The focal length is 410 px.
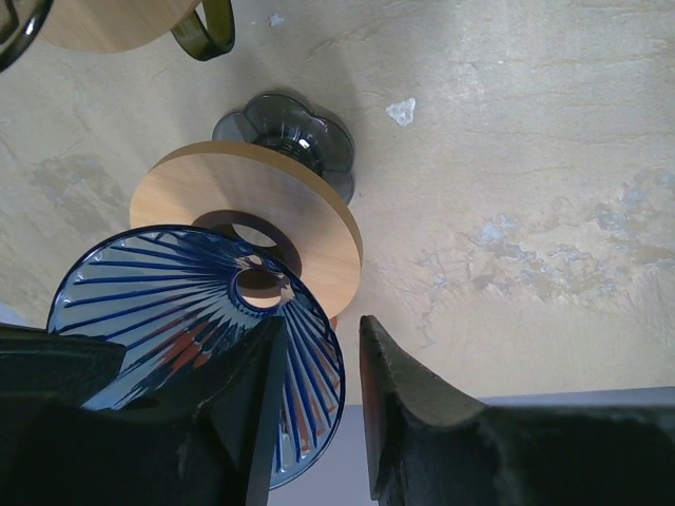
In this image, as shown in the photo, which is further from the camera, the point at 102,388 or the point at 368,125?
the point at 368,125

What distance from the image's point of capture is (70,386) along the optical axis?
0.127m

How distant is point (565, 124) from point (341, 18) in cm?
13.8

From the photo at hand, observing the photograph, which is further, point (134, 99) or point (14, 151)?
point (14, 151)

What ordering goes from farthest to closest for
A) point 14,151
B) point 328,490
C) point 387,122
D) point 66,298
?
point 328,490 → point 14,151 → point 387,122 → point 66,298

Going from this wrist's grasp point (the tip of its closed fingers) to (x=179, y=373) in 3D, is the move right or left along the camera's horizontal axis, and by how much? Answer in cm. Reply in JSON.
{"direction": "left", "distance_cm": 5.5}

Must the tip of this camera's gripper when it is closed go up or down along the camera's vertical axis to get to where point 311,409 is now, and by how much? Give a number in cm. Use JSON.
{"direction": "down", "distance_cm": 2.7}

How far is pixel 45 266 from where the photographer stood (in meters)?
0.412

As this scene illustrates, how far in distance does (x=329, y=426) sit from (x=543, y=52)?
8.11 inches

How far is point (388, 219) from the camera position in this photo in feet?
0.980

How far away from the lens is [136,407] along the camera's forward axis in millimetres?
68

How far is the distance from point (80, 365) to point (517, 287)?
11.64 inches

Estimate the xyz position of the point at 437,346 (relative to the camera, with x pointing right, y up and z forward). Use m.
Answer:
(0.091, -0.087, 0.396)

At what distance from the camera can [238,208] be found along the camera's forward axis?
0.187m

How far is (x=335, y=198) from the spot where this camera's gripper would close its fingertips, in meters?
0.063

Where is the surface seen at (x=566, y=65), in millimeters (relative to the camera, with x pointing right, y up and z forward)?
(116, 99, 210)

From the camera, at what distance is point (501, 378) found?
0.418 m

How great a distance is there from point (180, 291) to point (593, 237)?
0.267m

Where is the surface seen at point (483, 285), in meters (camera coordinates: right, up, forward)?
(0.113, -0.023, 0.329)

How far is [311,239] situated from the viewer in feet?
0.634

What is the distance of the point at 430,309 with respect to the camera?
35.9cm

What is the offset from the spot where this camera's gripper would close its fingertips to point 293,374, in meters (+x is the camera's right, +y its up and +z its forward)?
(-0.010, -0.019, 0.002)

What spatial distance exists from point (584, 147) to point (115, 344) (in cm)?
25.8

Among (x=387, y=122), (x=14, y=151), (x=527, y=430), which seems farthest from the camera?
(x=14, y=151)

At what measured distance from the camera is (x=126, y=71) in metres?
0.252

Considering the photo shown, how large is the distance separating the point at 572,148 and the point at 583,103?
2.7cm

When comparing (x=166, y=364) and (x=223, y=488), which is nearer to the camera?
(x=223, y=488)
